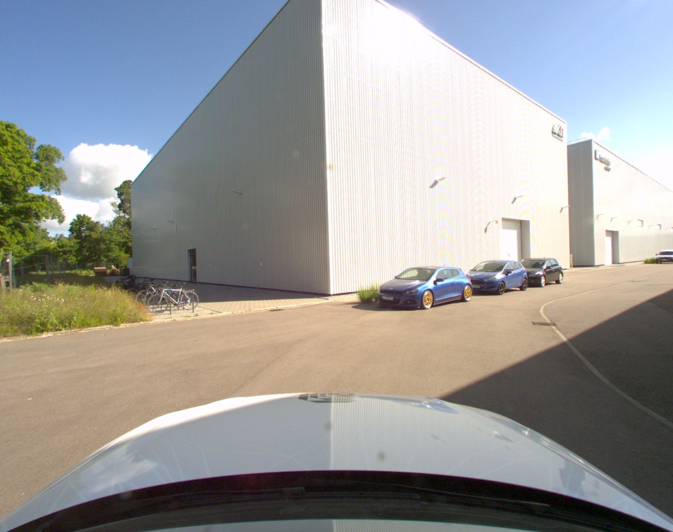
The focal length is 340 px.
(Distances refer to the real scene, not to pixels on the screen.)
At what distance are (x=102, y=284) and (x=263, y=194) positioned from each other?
9.30 m

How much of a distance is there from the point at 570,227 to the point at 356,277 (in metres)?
29.0

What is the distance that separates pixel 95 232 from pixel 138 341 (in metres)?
86.5

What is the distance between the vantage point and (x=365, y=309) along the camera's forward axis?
11.5 meters

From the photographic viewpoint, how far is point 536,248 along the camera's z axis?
29.0 m

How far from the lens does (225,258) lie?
23692 mm

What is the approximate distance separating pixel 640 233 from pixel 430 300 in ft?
202

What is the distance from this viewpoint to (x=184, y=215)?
1209 inches

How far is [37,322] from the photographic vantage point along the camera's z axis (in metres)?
8.15

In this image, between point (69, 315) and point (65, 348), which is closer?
point (65, 348)

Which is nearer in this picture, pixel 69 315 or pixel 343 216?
pixel 69 315

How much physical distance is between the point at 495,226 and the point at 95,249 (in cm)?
8205

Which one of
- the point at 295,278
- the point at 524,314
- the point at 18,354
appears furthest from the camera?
the point at 295,278

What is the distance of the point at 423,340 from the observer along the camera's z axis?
690 cm

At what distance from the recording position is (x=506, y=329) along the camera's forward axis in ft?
26.9

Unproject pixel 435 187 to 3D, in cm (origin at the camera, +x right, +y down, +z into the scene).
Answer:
(568, -449, 2000)

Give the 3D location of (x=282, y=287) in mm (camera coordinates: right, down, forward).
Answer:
(-2873, 1084, 17865)

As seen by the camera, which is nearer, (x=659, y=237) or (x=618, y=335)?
(x=618, y=335)

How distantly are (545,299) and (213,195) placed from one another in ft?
71.1

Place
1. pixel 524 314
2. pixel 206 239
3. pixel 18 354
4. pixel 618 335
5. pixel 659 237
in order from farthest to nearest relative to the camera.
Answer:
1. pixel 659 237
2. pixel 206 239
3. pixel 524 314
4. pixel 618 335
5. pixel 18 354

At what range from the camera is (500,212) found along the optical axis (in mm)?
25072

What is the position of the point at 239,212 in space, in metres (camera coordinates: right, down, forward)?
(-6.23, -3.41, 21.62)

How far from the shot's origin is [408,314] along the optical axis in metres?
10.2
